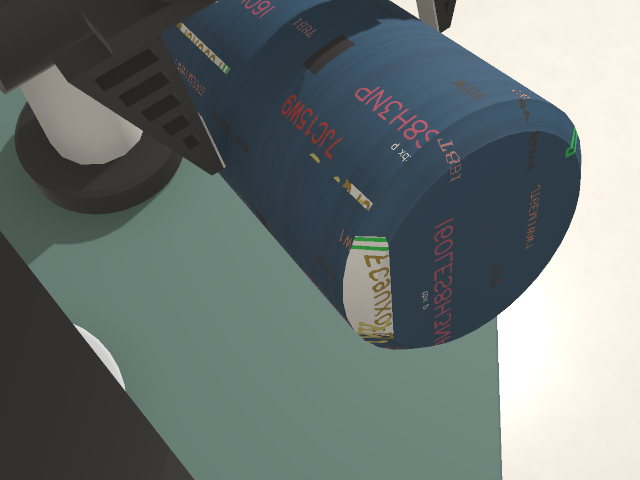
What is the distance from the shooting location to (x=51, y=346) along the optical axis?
0.211 m

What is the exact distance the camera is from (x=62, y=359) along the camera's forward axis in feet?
0.721

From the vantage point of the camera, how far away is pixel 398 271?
206 mm

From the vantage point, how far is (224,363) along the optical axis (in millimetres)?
610

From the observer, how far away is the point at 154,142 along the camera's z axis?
660 millimetres

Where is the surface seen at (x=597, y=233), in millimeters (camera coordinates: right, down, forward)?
(582, -14, 1680)

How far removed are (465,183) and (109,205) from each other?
50.0cm

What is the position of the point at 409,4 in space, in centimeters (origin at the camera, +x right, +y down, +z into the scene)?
(22.0, -57.9, 196.8)

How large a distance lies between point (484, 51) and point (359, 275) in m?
1.798

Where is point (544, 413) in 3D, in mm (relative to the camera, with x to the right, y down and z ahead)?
(423, 327, 1508)

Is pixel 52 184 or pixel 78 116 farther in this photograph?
pixel 52 184

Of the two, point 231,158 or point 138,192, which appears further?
point 138,192

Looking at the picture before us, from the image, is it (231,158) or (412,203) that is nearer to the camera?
(412,203)

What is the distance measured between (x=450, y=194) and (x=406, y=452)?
41.5 cm

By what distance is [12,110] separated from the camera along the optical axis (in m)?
0.718

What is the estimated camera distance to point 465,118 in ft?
0.639

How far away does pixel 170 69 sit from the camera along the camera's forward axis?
0.218 m

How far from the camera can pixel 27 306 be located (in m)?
0.192

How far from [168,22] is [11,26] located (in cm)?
31.5

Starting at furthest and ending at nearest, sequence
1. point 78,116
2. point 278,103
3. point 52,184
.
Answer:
1. point 52,184
2. point 78,116
3. point 278,103

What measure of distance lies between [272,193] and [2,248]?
0.261 ft

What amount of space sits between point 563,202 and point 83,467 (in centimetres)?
16.8

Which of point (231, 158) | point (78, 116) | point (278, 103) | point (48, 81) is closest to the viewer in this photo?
point (278, 103)
